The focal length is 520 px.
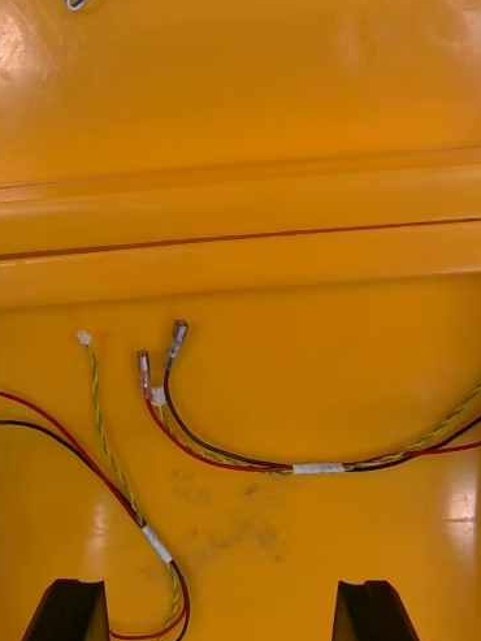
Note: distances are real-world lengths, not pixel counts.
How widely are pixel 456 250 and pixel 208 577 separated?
0.682 ft

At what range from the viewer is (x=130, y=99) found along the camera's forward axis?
20.0 cm

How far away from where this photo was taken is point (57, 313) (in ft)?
0.731

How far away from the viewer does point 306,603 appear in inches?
10.53

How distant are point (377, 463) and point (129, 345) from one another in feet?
0.420

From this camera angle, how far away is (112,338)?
22.6cm

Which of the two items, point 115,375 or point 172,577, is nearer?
point 115,375

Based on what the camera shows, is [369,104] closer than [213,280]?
No

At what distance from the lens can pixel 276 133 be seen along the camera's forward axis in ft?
0.666

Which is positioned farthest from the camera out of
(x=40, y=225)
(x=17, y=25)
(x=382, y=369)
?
(x=382, y=369)

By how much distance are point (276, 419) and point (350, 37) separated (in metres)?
0.158

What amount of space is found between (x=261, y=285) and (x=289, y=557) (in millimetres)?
170

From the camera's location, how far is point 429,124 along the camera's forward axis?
0.663 ft

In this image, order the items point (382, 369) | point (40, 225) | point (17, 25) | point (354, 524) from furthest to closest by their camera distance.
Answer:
point (354, 524) > point (382, 369) > point (17, 25) > point (40, 225)

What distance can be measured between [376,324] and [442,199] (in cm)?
8.5

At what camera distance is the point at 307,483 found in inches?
9.68

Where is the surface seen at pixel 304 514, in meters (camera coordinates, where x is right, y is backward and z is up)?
(0.032, -0.251, -0.096)

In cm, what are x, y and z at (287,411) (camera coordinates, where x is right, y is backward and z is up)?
(2.2, -23.5, -4.2)

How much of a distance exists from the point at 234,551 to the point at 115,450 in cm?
8.2

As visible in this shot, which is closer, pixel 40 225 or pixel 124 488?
pixel 40 225

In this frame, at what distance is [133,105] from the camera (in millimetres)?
200

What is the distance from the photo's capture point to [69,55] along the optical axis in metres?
0.195

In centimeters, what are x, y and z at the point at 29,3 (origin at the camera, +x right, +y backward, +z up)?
(-7.8, -19.0, 11.7)
